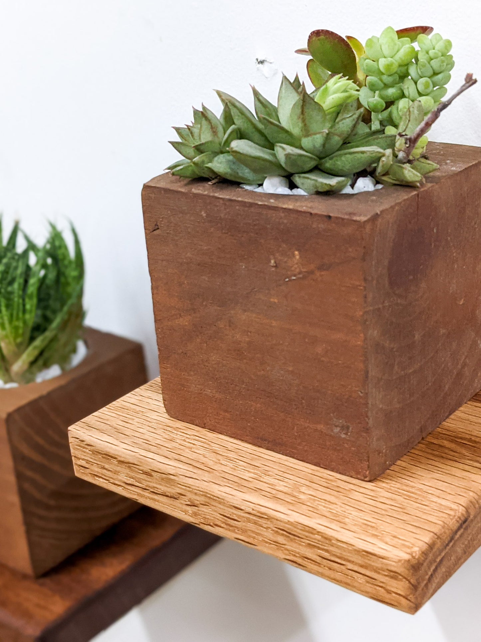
How far should the jaws open to grab the green leaf with red edge at (333,52)?
Answer:
1.5 cm
Among the green leaf with red edge at (333,52) and the green echeveria succulent at (294,140), which one is larger lengthwise?
Answer:
The green echeveria succulent
How far does the succulent arrangement at (331,117) extend at its longest?
Answer:
12.9 cm
From this vantage point, how far off is the green echeveria succulent at (294,140)?
Answer:
43.6 cm
